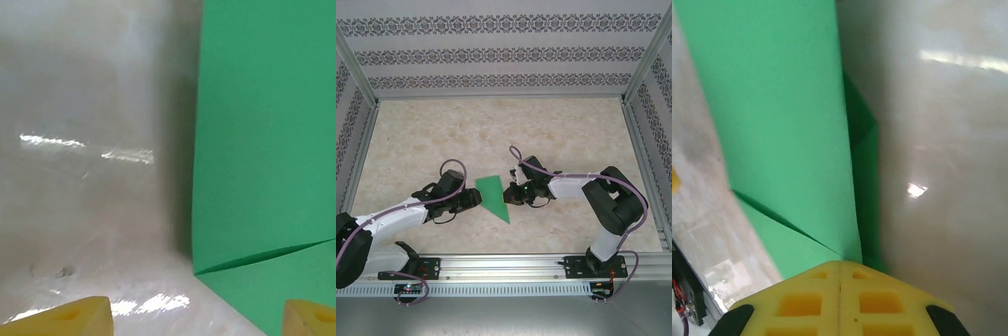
Input: Should the jaws be shifted right to match up with the paper at (284, 125)?
1: Yes
2: No
Output: 1
Input: up/down in my cam frame to face the paper at (284, 125)
1: up
2: down
Output: 1
Input: How far forward along the approach axis does the paper at (284, 125) sit relative to the gripper's fingertips?
1: 4 cm
2: 3 cm
3: 2 cm
4: 7 cm
Output: 4
